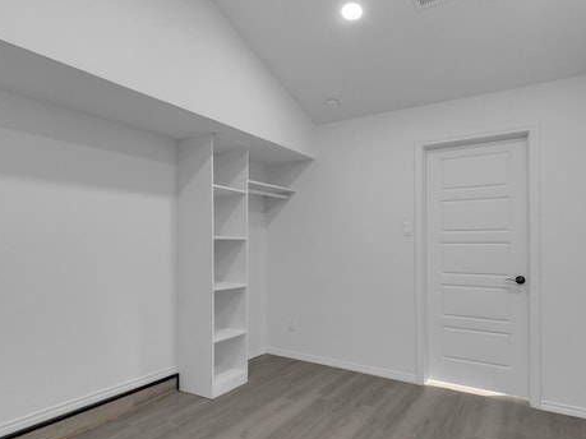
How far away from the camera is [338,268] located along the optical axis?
387cm

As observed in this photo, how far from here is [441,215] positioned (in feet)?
11.4

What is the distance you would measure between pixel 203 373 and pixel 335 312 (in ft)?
4.70

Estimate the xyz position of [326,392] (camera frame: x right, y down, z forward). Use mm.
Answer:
(274, 1449, 3195)

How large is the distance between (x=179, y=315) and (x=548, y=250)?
2.93 metres

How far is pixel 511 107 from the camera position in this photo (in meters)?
3.15

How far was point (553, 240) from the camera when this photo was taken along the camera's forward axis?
2.92 m

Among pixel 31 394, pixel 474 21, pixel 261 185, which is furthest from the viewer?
pixel 261 185

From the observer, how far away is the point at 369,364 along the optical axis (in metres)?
3.66

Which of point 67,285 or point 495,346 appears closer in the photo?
point 67,285

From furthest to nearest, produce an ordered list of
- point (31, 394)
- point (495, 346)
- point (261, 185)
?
point (261, 185)
point (495, 346)
point (31, 394)

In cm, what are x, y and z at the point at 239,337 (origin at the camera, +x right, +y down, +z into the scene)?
(-49, 107, 347)

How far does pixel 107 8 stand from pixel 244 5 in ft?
3.40

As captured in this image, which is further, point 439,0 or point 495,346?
point 495,346

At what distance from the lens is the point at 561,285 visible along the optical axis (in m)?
2.88

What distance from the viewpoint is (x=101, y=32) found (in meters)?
2.06

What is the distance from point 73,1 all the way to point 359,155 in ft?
8.47

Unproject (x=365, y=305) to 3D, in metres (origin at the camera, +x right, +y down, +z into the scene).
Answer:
(0.69, 0.83, 3.71)

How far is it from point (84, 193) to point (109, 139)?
0.45m

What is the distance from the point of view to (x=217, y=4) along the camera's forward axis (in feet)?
9.21

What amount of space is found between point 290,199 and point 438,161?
151 cm

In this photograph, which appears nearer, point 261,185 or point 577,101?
point 577,101

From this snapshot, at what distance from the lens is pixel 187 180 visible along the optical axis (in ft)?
10.8
